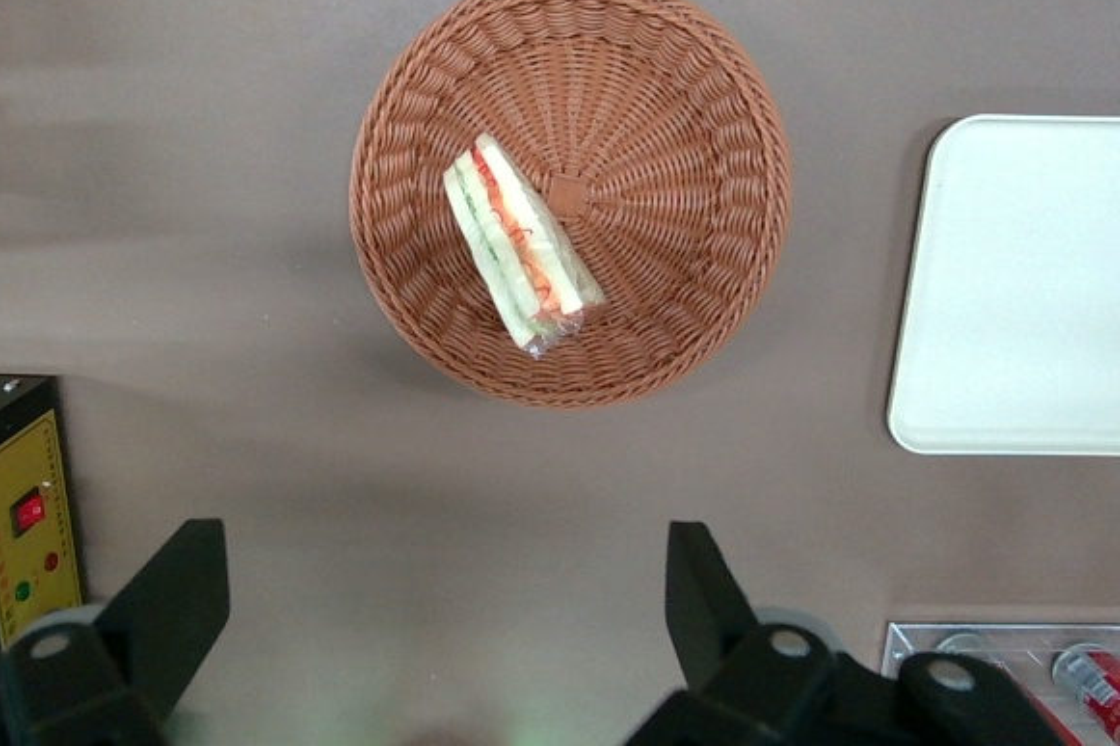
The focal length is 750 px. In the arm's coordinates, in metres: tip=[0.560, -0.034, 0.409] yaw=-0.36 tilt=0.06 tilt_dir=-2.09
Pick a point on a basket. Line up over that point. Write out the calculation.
Basket: pixel (633, 110)
Where the gripper would land: (490, 262)
Error right in the picture ≈ 0.099 m
Error up in the picture ≈ 0.093 m
Picture right, in the arm's axes = (cos(yaw), sin(yaw)) = (cos(-0.36), sin(-0.36)) = (0.936, -0.352)
Picture up, in the arm's axes = (-sin(yaw), cos(yaw)) = (0.352, 0.936)
Move = error right × picture right + error up × picture up = 0.099 × (0.936, -0.352) + 0.093 × (0.352, 0.936) = (0.125, 0.052) m
Goal = tip + move = (0.560, -0.034) + (0.125, 0.052) = (0.685, 0.018) m
Distance to move = √(0.125² + 0.052²) = 0.135 m
Lined up before the move (within 0.02 m)? 0.135 ≥ 0.02, so no
